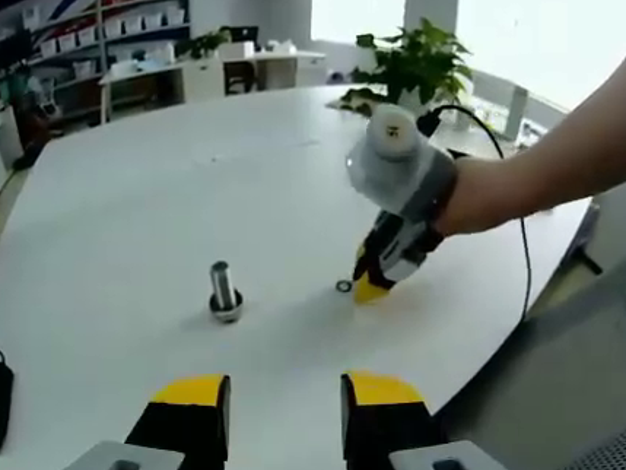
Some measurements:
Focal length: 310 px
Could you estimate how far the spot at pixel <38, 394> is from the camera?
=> 18.8 centimetres
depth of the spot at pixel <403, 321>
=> 32.1 centimetres
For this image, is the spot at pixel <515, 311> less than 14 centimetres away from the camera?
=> nope
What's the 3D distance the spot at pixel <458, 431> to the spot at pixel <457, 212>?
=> 19.8 centimetres
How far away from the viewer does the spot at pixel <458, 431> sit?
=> 22.2 centimetres
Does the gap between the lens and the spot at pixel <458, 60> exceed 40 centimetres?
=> yep
